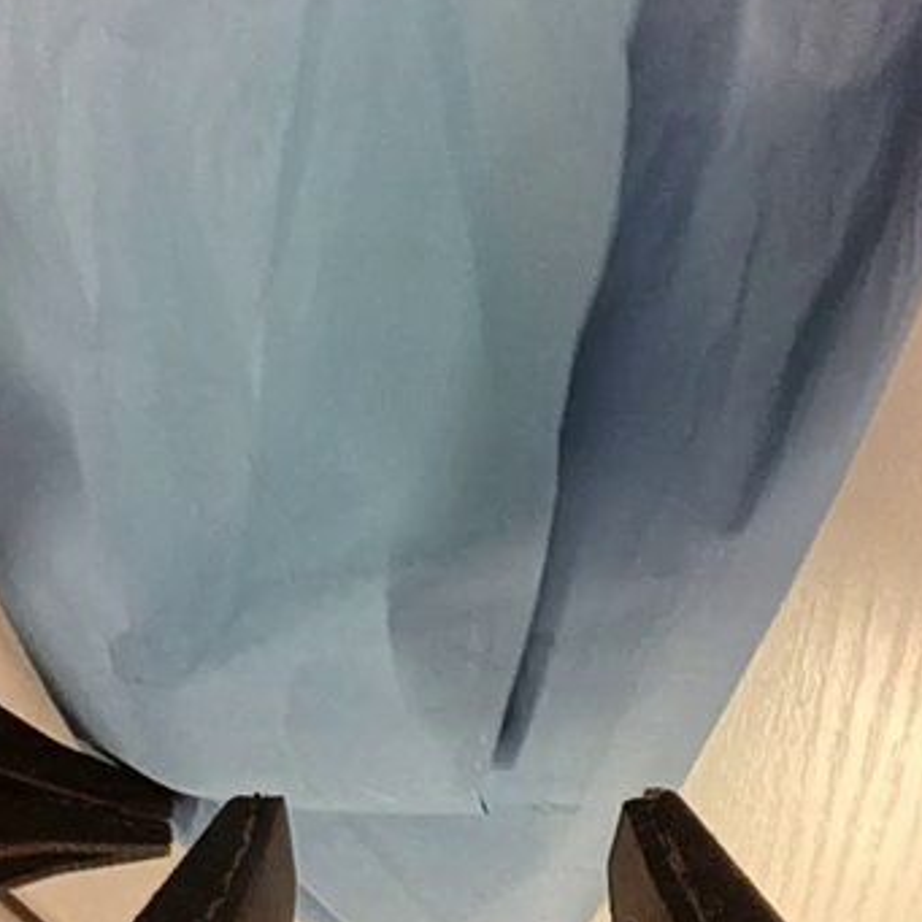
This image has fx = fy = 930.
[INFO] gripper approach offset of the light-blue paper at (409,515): 0.076 m
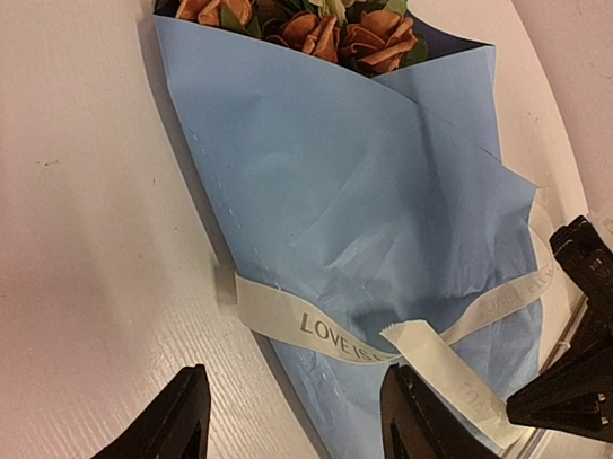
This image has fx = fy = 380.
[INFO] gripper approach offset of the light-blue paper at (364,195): 0.127 m
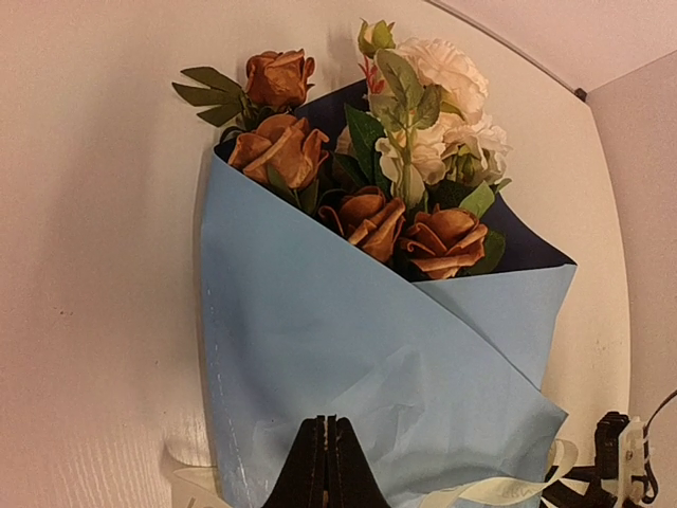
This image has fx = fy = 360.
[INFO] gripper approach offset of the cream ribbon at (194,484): 0.027 m
